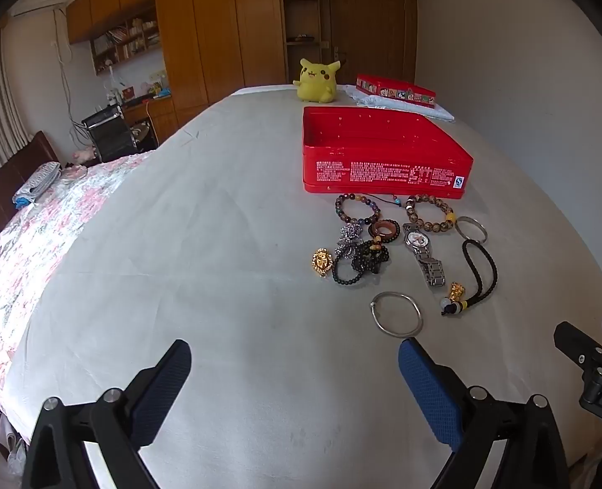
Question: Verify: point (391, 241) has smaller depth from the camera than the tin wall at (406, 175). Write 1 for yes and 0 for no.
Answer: 1

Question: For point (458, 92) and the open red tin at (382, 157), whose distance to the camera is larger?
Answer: point (458, 92)

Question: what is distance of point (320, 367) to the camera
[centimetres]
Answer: 17.2 cm

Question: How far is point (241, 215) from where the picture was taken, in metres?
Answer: 0.311 m

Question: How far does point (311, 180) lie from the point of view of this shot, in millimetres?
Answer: 332 mm

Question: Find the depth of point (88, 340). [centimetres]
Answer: 18.2 cm

